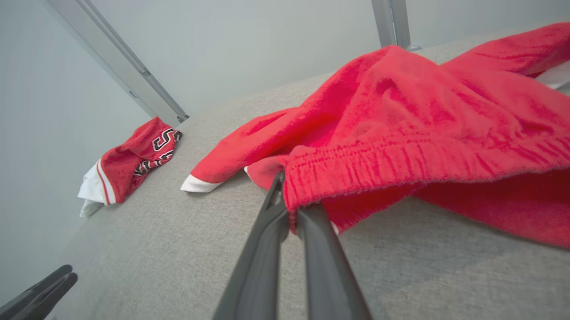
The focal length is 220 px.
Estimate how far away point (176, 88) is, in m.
1.018
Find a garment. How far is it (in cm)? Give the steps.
Pixel: (119, 171)
Endpoints: (109, 150), (140, 184)
Size in the image = √((140 − 109)² + (184 − 150)²) = 46 px
Actual size ≈ 7.5 cm
Distance from the camera = focal length × actual size ÷ size in the image = 220 × 7.5 ÷ 46 = 35.9 cm
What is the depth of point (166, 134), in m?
0.421
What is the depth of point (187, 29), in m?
0.762
